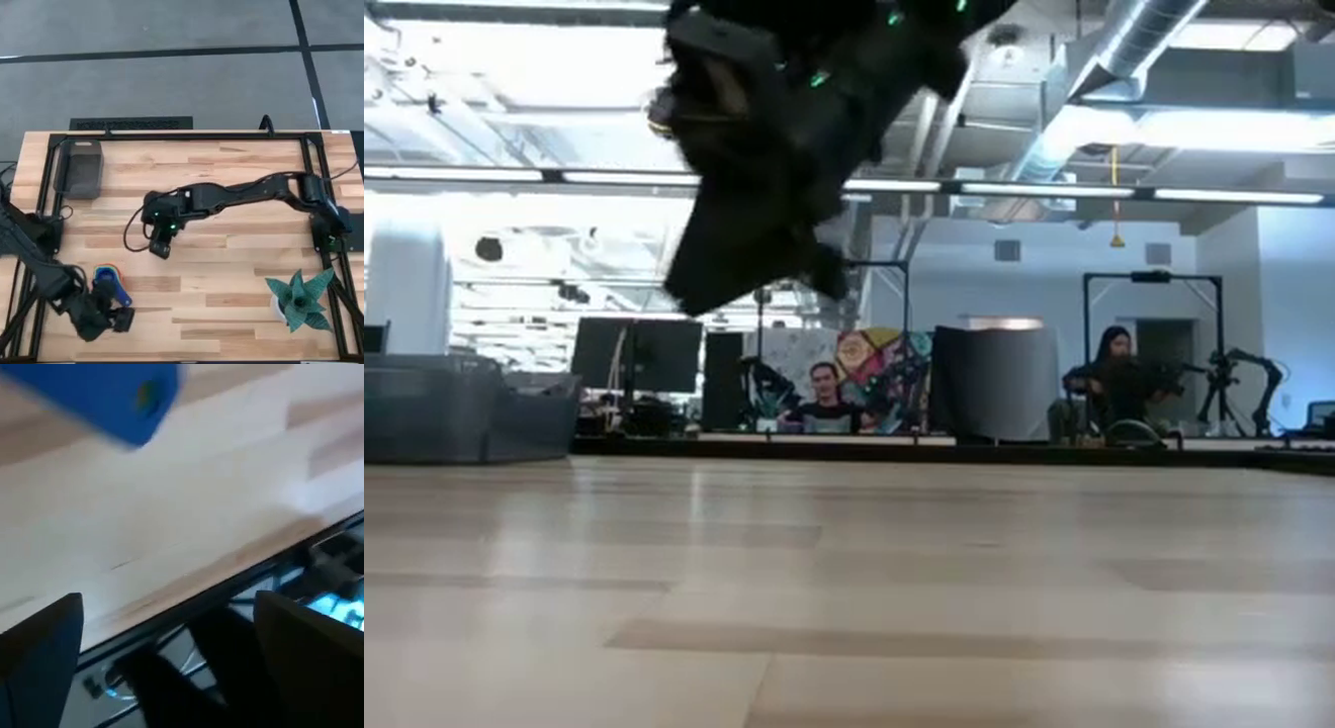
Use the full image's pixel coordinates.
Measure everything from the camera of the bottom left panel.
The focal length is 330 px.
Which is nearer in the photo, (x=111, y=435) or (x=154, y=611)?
(x=111, y=435)

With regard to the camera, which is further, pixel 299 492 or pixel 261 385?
pixel 299 492

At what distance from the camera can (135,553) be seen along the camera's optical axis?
0.20 meters

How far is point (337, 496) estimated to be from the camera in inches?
11.92

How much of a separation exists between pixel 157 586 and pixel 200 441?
97 millimetres

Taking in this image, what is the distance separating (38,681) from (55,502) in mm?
100

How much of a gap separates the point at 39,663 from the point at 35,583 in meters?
0.11

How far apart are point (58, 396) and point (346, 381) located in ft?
0.74

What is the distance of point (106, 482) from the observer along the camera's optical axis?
160mm

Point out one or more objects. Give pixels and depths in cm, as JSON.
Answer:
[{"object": "blue handle", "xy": [115, 400], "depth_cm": 8.4}]

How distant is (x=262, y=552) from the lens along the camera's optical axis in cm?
27.6

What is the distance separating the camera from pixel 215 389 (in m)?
0.17

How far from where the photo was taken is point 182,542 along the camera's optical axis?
0.21 metres

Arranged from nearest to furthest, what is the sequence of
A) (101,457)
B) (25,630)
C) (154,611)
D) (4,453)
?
(25,630)
(4,453)
(101,457)
(154,611)

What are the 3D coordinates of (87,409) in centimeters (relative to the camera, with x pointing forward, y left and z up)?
(8.0, 2.4, 3.5)

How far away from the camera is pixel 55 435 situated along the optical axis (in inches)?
5.26

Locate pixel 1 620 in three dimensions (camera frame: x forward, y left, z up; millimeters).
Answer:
(160, 95, -39)

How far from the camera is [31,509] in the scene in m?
0.14
